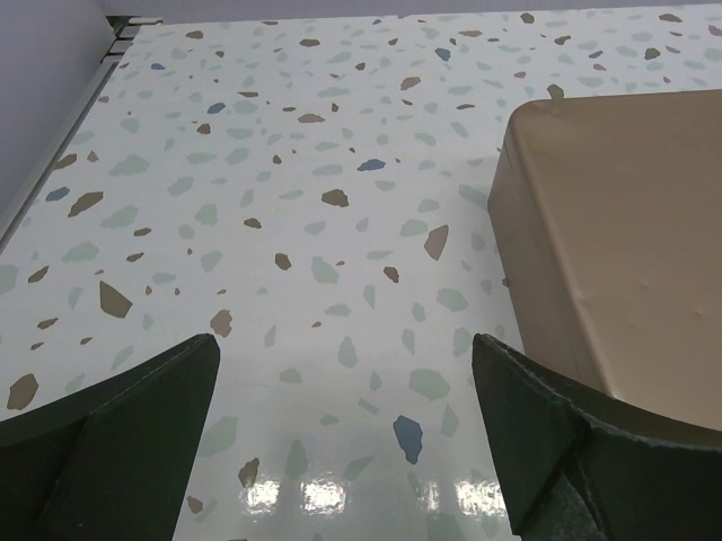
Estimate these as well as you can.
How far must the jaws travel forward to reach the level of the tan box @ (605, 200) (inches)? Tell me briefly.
Around 2.8 inches forward.
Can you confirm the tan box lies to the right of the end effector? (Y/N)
Y
